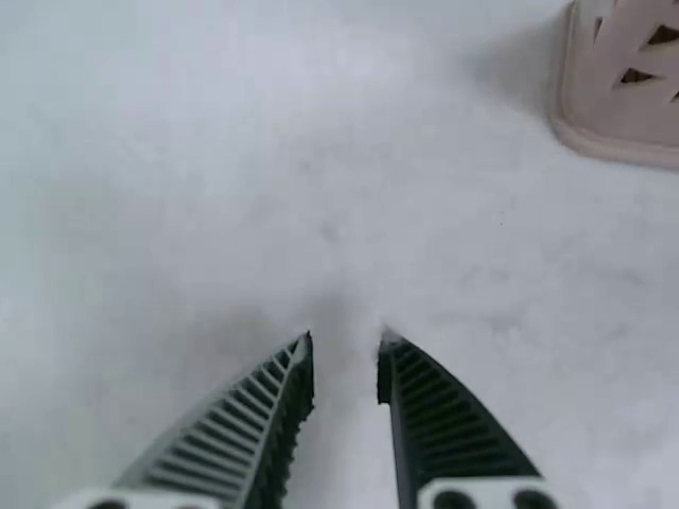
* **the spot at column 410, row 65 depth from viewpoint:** 17 centimetres
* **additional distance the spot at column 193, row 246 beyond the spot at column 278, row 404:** 6 centimetres
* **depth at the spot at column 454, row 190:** 16 centimetres
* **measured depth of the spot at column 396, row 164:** 16 centimetres
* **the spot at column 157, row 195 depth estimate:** 17 centimetres
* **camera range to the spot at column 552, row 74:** 17 centimetres
